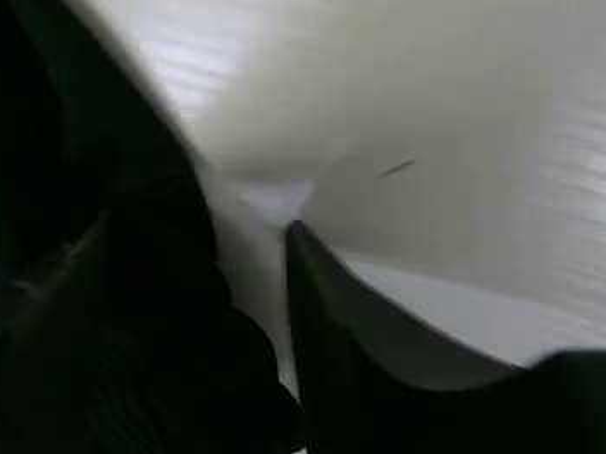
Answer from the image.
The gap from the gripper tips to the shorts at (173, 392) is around 4.5 centimetres.
